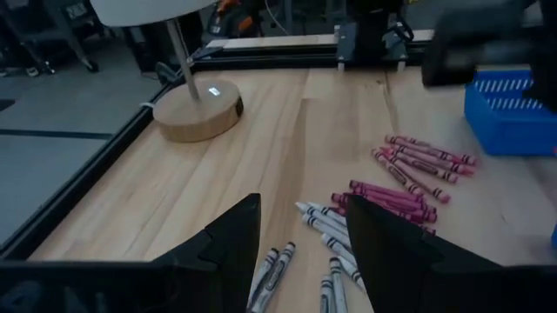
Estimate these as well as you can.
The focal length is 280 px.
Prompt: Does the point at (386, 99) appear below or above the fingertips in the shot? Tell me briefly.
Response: The point at (386, 99) appears above the fingertips in the shot.

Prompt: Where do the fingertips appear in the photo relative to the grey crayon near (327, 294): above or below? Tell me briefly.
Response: In the photo, the fingertips are above the grey crayon near (327, 294).

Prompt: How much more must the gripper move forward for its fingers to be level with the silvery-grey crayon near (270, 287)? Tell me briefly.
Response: Roughly 90 millimeters.

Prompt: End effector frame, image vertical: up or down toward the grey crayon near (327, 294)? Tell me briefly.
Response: Nudge it down.

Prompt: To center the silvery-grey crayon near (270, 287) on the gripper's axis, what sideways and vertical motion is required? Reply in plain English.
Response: 19 millimeters to the left and 128 millimeters down in the gripper's frame.

